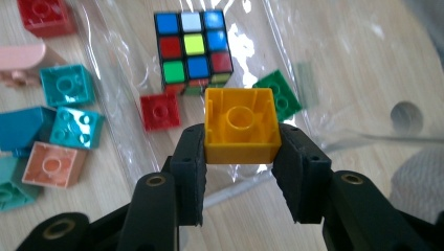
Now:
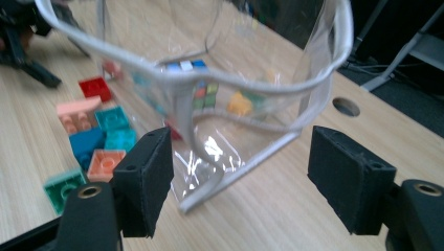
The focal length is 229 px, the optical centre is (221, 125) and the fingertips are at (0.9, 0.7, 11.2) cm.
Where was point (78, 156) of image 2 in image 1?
[8, 150]
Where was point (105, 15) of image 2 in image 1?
out of view
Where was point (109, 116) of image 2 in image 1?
[61, 81]
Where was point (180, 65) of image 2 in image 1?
[180, 18]
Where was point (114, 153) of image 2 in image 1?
[62, 150]
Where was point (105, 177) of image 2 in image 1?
[47, 185]
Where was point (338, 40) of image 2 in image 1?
out of view
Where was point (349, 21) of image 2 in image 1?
out of view
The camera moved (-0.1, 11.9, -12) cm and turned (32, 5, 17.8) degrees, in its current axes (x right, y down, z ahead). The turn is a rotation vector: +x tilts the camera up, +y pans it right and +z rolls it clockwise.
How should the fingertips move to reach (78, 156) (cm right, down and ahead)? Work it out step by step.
Match in image 1: (8, 150)
Lens distortion: small
With the camera's turn undone = (8, 150) rotated by (-32, -5, -17.8) degrees = (-84, 437)
Disparity in y = 437 - 156 = 281 px
Pixels from centre = 437 - 125 = 312 px
Depth = (focal length * move down - pixels from centre * move ahead) / disparity = (229 * 11.9 - 312 * (-12)) / 281 = (2725.1 - (-3744)) / 281 = 6469.1 / 281 = 23.0 cm
Right of the camera ≈ -14.6 cm
Down from the camera ≈ 3.1 cm
From the fingertips = (right, down, depth) - fingertips = (-14.6, 3.1, 23.0) - (0.9, 0.7, 11.2) = (-15.5, 2.4, 11.8) cm
Is that point where the fingertips would close? no
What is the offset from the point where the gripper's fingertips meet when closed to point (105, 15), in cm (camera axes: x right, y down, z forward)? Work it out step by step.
Match in image 1: out of view, so can't triangulate
Depth by eye ≈ 26.4 cm
Right of the camera ≈ -13.6 cm
Down from the camera ≈ -12.9 cm
From the fingertips = (right, down, depth) - fingertips = (-13.6, -12.9, 26.4) - (0.9, 0.7, 11.2) = (-14.5, -13.6, 15.2) cm
Is that point where the fingertips would close? no
